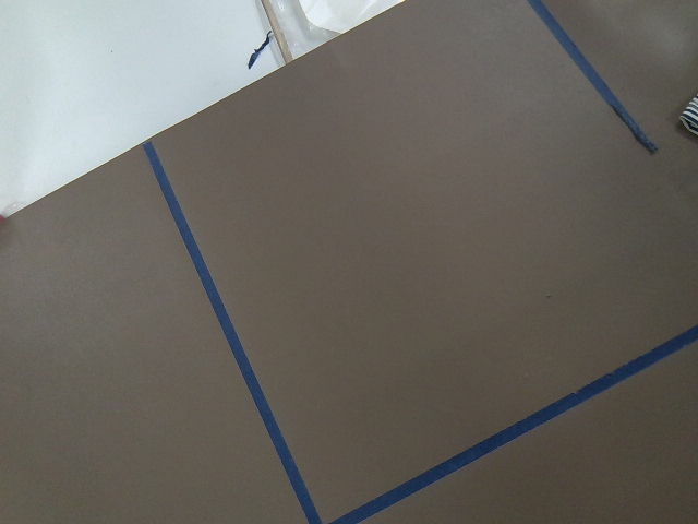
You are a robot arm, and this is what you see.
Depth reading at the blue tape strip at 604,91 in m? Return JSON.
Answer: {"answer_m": 0.462}
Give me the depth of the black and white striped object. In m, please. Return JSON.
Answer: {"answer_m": 0.442}
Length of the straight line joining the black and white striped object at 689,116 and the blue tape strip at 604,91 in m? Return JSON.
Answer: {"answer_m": 0.074}
